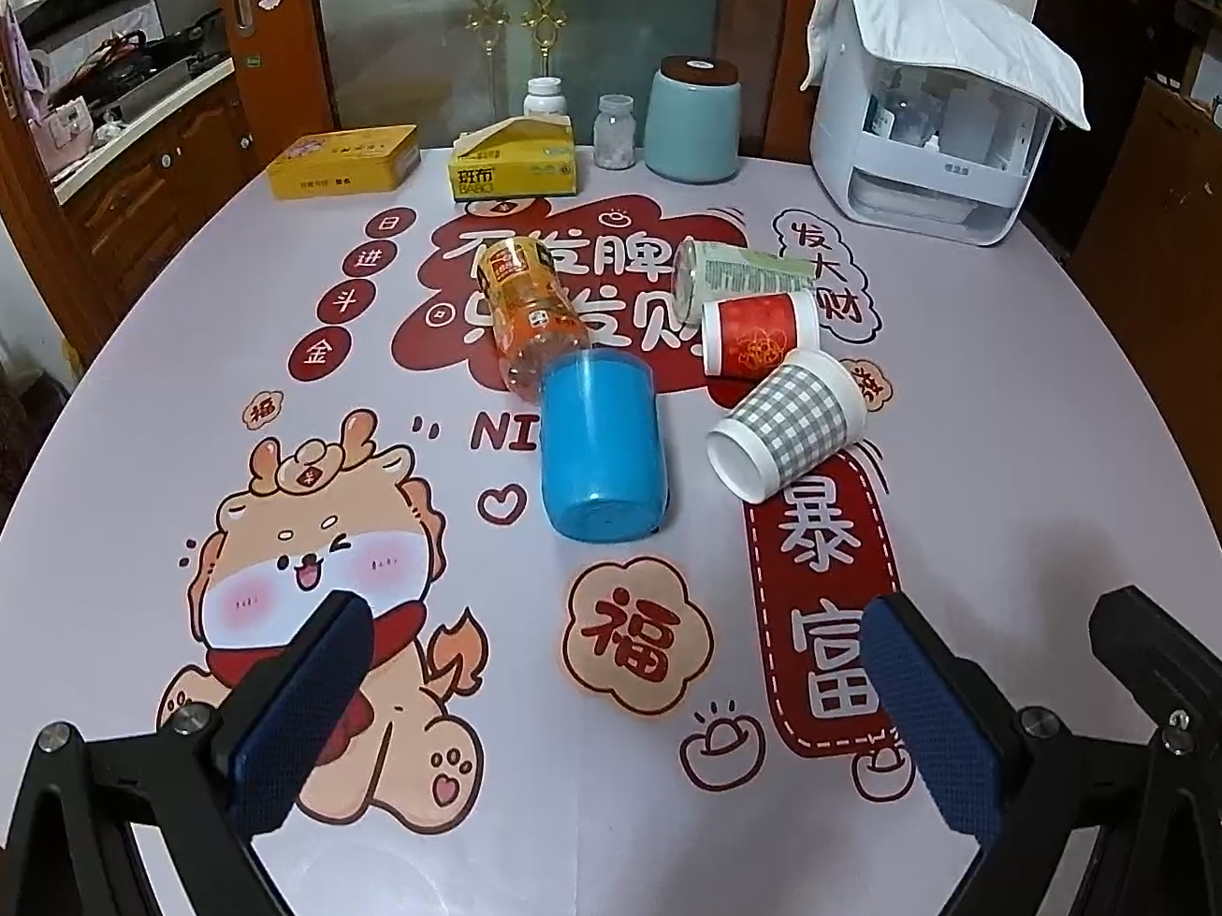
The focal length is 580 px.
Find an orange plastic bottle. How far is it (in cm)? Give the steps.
Position in the image: (527, 314)
Edges: (492, 326), (571, 303)
Apparent size = √((571 - 492)² + (326 - 303)²) = 82 px
Physical size ≈ 5.5 cm
Depth = focal length · physical size / apparent size = 580 · 5.5 / 82 = 38.9 cm
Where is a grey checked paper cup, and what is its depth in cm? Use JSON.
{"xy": [786, 421], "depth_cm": 31.7}
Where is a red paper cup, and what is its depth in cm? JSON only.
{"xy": [761, 344], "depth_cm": 37.3}
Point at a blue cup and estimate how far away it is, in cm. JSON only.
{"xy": [603, 450], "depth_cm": 30.5}
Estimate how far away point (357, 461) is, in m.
0.36
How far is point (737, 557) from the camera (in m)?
0.33
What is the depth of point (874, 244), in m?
0.56
